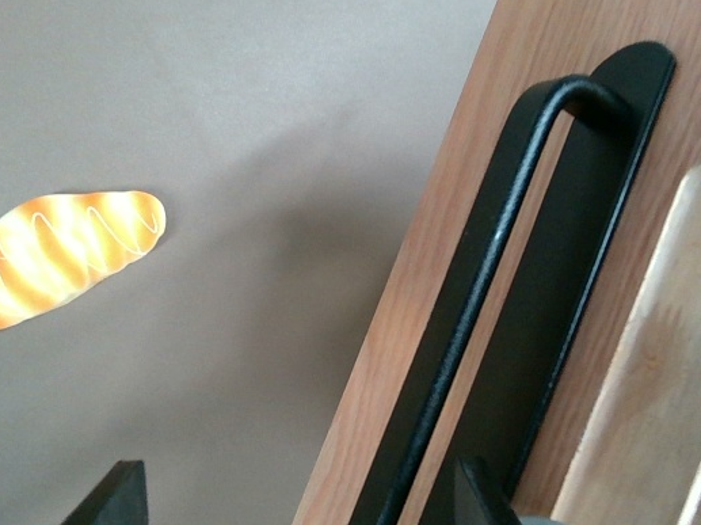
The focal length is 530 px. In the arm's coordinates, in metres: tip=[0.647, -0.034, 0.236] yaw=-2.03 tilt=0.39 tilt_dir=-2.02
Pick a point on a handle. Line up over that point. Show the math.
Handle: at (613, 103)
Going straight down, the gripper lands at: (194, 300)
Gap right in the picture ≈ 0.092 m
Gap up in the picture ≈ 0.102 m
Picture right, in the arm's axes = (cos(yaw), sin(yaw)) = (cos(-2.03), sin(-2.03)) = (-0.443, -0.896)
Picture up, in the arm's axes = (-sin(yaw), cos(yaw)) = (0.896, -0.443)
Move = gap right × picture right + gap up × picture up = 0.092 × (-0.443, -0.896) + 0.102 × (0.896, -0.443) = (0.051, -0.128) m
Goal = tip + move = (0.647, -0.034) + (0.051, -0.128) = (0.698, -0.162) m
Distance to move = √(0.051² + (-0.128)²) = 0.138 m
Lined up already (within 0.02 m)? 0.138 ≥ 0.02, so no
